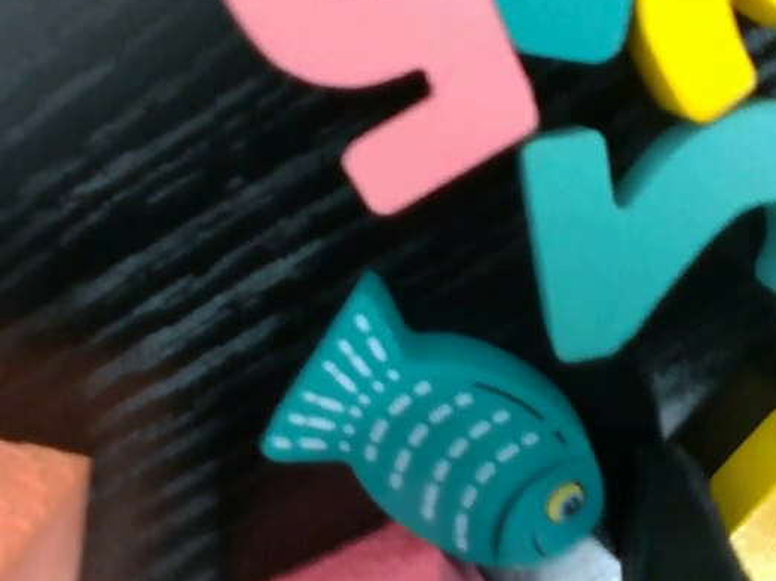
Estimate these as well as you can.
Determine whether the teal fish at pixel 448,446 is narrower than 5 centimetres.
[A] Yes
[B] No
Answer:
[A]
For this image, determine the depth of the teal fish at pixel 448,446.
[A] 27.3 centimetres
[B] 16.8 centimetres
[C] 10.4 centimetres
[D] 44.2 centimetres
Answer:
[C]
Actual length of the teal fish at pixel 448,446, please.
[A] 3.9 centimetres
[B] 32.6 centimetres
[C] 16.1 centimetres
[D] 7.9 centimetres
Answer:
[A]
